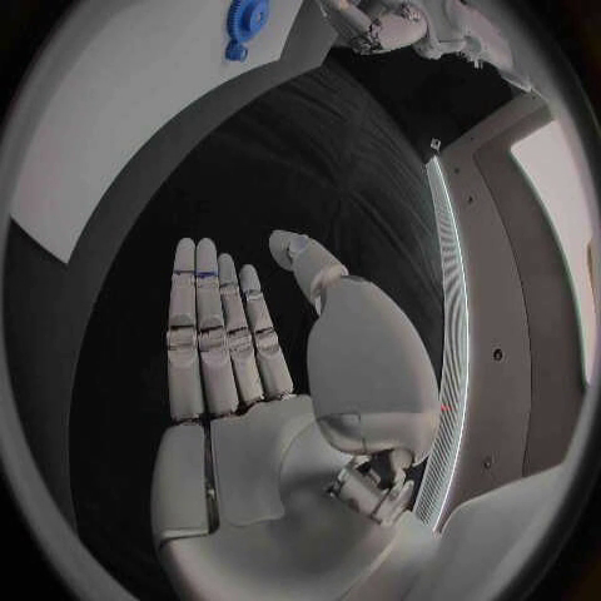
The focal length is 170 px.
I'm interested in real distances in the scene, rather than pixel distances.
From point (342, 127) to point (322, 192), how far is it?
723mm

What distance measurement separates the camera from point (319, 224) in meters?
0.721

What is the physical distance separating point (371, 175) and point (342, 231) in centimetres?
62.3

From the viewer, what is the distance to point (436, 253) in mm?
1442

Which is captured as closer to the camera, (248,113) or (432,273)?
(248,113)

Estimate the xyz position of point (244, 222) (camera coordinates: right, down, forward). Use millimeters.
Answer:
(-176, -221, 561)

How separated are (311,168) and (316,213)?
0.225 m

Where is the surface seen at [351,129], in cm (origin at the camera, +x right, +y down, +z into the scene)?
(46.1, -111.5, 107.2)

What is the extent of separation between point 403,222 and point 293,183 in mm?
1009

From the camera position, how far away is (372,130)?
4.259 feet

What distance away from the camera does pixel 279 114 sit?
2.413ft

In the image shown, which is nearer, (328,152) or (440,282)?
(328,152)

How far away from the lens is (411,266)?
1082 mm

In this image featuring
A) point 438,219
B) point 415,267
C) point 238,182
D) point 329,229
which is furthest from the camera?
point 438,219

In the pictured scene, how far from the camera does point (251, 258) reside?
1.813ft

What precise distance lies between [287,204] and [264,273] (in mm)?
267

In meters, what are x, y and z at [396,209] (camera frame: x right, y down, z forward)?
(0.807, -0.577, 1.134)

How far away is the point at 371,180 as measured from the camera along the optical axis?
3.365 ft

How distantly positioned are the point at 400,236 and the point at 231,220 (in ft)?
3.750

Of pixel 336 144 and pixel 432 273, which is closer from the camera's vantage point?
pixel 336 144

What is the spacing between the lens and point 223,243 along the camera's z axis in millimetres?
514

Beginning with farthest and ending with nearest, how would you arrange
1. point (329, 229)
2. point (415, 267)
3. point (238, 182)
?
point (415, 267) → point (329, 229) → point (238, 182)

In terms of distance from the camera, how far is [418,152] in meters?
2.167
